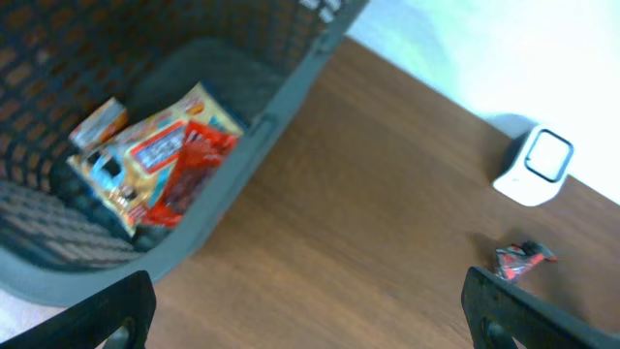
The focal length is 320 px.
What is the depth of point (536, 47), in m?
0.505
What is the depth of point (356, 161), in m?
0.569
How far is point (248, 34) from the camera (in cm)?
51.3
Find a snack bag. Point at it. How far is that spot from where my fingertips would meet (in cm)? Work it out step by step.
Where the fingertips would meet: at (307, 286), depth ≈ 9.5 cm
Snack bag: at (126, 168), depth ≈ 40.7 cm
Ahead = object depth - fingertip depth = 40.7 - 9.5 = 31.2 cm
Right of the fingertips ≈ -23.9 cm
Down from the fingertips ≈ -4.3 cm
Distance = √(ahead² + right² + down²) = √(31.2² + (-23.9)² + (-4.3)²) = 39.5 cm
